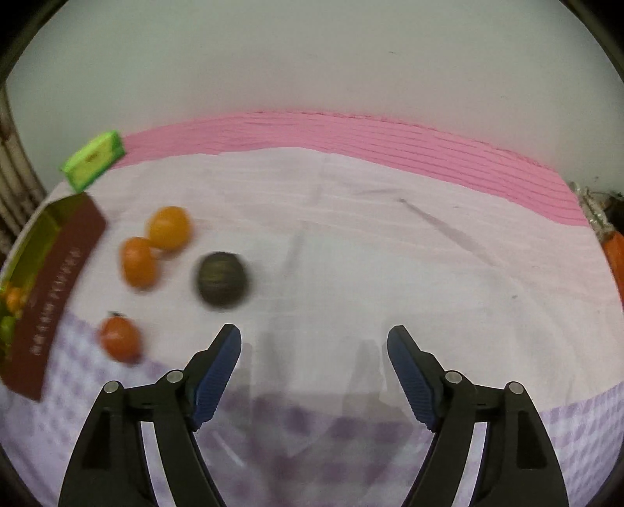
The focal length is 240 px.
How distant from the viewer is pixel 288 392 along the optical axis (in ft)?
0.38

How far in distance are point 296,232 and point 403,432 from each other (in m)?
0.15

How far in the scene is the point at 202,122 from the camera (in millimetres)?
350

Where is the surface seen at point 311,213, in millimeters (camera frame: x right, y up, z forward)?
(-2, 41, 190)

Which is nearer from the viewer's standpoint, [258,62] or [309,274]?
[309,274]

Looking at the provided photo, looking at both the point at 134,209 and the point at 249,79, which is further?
the point at 249,79

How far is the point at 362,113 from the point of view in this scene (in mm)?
324

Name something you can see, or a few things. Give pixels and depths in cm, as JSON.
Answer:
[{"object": "pink strip", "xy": [390, 137], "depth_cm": 28.6}, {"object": "dark round fruit", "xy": [221, 280], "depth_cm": 13.7}, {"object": "small red-orange fruit", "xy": [120, 337], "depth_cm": 10.9}]

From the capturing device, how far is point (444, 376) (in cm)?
6.7

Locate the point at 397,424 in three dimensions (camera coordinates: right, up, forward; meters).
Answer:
(0.046, -0.086, 0.103)

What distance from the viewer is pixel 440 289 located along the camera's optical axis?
15.0 centimetres

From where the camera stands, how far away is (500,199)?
0.717 feet

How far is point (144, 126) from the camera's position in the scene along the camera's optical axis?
372mm

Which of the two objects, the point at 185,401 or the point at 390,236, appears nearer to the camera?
the point at 185,401

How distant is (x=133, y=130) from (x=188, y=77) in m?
0.21

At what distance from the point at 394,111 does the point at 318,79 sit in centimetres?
12.9

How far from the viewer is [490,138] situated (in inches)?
11.26

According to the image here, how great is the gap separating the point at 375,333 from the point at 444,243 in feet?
0.31
